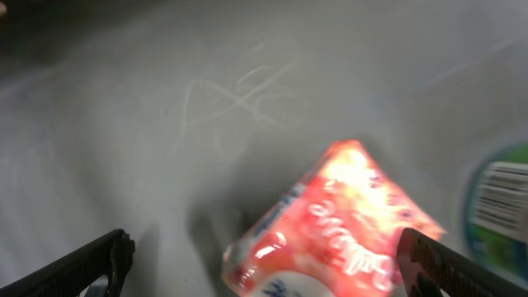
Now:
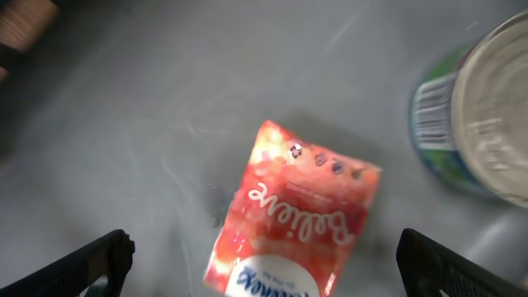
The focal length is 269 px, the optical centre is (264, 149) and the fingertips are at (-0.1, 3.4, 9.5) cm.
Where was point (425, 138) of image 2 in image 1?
[484, 215]
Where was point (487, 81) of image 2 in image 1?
out of view
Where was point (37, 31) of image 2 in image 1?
out of view
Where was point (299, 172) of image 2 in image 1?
[368, 204]
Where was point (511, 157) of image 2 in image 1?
out of view
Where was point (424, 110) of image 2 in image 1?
[495, 188]
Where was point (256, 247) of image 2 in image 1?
[300, 263]
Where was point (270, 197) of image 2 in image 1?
[332, 218]
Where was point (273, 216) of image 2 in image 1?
[327, 239]
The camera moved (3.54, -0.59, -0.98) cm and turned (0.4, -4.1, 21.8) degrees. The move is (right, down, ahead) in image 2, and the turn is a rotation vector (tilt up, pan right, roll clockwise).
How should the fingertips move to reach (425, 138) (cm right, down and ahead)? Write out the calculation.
In image 1: (484, 215)
Lens distortion: small
With the camera's turn undone = (484, 215) rotated by (-0.4, 4.1, -21.8) degrees = (528, 125)
Shift in x = 528 - 425 = 103 px
Pixels from centre = 528 - 264 = 264 px
Depth = (focal length * move right - pixels from centre * move ahead) / shift = (269 * 3.54 - 264 * (-0.98)) / 103 = (952.26 - (-258.72)) / 103 = 1210.98 / 103 = 11.8 cm
Right of the camera = (x - centre x) * depth / focal length = (425 - 264) * 11.8 / 269 = 7.1 cm
Down from the camera = (y - centre y) * depth / focal length = (138 - 149) * 11.8 / 269 = -0.5 cm
From the fingertips = (right, down, depth) - fingertips = (7.1, -0.5, 11.8) - (-0.1, 3.4, 9.5) = (7.2, -3.9, 2.3) cm
Between the fingers? no
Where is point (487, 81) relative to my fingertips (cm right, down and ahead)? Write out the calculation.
In image 1: out of view, so can't triangulate
Estimated depth ≈ 9.7 cm
Right of the camera ≈ 8.2 cm
Down from the camera ≈ -2.5 cm
From the fingertips = (right, down, depth) - fingertips = (8.2, -2.5, 9.7) - (-0.1, 3.4, 9.5) = (8.3, -5.9, 0.2) cm
Between the fingers? no
